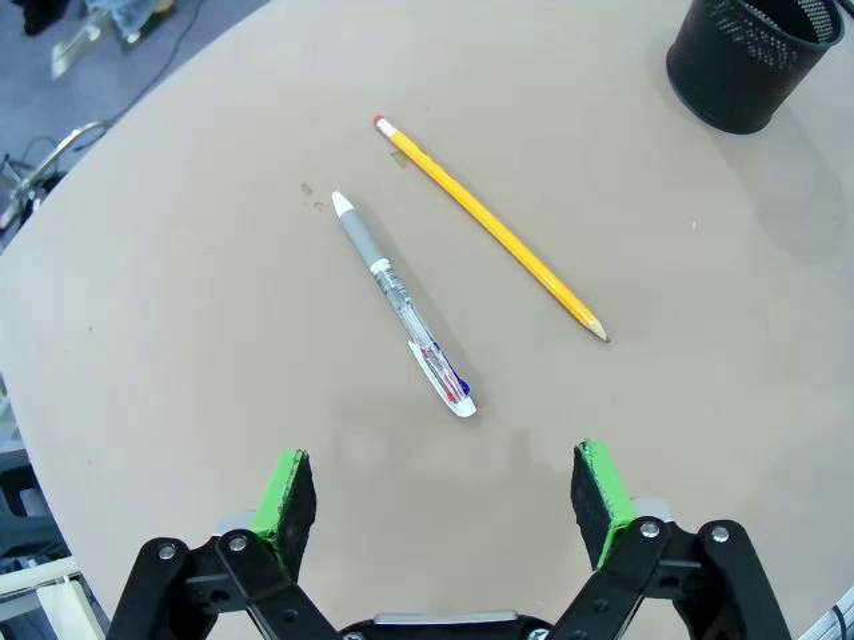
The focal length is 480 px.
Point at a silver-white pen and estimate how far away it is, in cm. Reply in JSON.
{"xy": [402, 304], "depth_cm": 24.7}
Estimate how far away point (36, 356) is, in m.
0.294
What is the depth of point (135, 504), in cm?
26.7
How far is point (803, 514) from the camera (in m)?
0.204
